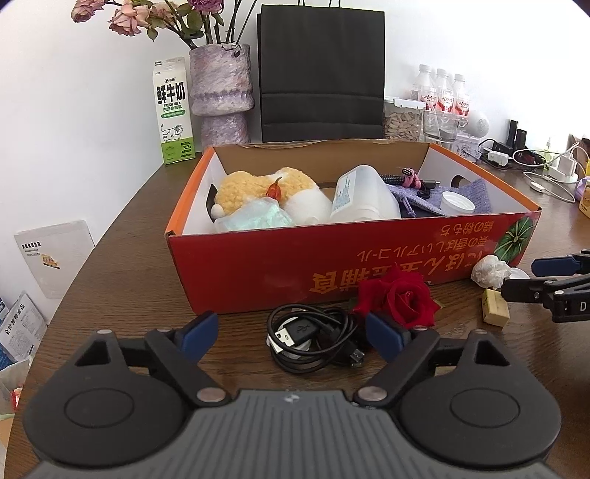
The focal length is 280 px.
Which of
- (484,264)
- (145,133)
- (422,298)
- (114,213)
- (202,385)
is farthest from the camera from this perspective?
(114,213)

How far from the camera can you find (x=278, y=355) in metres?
0.159

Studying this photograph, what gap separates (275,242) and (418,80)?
66.3 centimetres

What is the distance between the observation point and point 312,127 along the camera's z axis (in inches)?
20.81

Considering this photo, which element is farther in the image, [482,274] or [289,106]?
[289,106]

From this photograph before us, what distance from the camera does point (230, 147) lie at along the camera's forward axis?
34.2 centimetres

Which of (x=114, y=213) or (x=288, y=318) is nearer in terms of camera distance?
(x=288, y=318)

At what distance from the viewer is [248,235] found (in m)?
0.156

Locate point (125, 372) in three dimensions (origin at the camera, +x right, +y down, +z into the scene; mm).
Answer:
(-46, 35, 60)

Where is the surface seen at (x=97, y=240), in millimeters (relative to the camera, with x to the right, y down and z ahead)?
(-630, -19, 726)

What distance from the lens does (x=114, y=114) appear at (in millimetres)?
536

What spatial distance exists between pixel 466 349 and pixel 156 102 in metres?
0.611

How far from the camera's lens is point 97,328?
0.179 m

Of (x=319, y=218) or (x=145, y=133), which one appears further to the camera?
(x=145, y=133)

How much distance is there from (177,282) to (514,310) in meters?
0.306

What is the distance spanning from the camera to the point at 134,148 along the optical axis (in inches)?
23.49

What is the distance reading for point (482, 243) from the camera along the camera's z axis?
0.630ft

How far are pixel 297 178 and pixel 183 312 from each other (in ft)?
0.527

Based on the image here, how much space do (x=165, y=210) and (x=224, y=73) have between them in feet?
0.968

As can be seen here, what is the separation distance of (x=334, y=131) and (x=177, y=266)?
0.479m

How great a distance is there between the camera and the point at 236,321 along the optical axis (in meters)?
0.193

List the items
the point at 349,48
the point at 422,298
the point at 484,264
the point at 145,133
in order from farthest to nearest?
the point at 145,133 → the point at 349,48 → the point at 484,264 → the point at 422,298

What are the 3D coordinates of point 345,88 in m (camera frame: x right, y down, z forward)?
(0.108, -0.323, 0.490)
